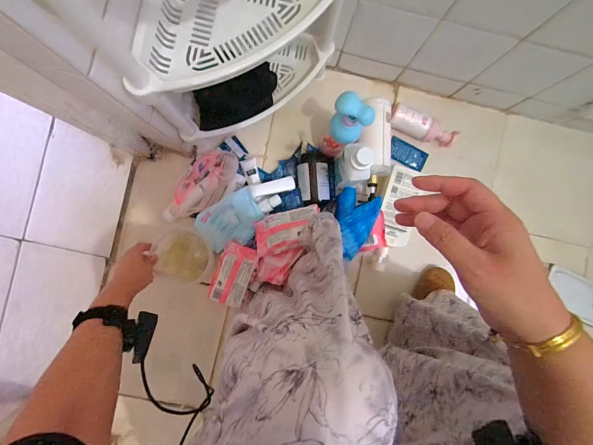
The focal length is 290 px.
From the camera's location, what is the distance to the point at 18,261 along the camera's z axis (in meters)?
0.701

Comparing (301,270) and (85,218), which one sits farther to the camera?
(85,218)

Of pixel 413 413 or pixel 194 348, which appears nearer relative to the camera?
pixel 413 413

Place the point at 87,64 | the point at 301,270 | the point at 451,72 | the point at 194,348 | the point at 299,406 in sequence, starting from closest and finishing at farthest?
the point at 299,406
the point at 87,64
the point at 301,270
the point at 451,72
the point at 194,348

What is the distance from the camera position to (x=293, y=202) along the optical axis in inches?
27.33

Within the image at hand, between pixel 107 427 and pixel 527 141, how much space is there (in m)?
1.113

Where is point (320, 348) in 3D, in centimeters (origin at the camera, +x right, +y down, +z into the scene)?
(1.9, 10.1, 23.1)

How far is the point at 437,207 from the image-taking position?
268 mm

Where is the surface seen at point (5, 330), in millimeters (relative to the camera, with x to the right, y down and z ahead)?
(-710, 263, 701)

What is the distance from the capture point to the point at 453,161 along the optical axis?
2.777 ft

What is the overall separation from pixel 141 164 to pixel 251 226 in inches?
12.84

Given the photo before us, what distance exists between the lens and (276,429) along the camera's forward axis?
204 mm

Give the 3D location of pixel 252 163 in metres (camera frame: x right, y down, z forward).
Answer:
(-0.110, -0.148, 0.720)

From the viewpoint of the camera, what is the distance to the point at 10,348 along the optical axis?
69.8 centimetres

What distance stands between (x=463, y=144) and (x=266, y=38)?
64.7cm

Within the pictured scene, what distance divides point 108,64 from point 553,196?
1125 mm

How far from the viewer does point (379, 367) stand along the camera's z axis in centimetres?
23.2

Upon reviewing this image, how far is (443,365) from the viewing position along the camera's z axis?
0.440m

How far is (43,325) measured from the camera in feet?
2.306

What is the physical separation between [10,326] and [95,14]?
0.777 meters

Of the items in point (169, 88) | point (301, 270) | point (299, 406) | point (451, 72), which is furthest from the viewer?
point (451, 72)

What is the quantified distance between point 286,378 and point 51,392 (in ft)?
0.891

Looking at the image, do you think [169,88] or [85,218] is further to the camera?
[85,218]
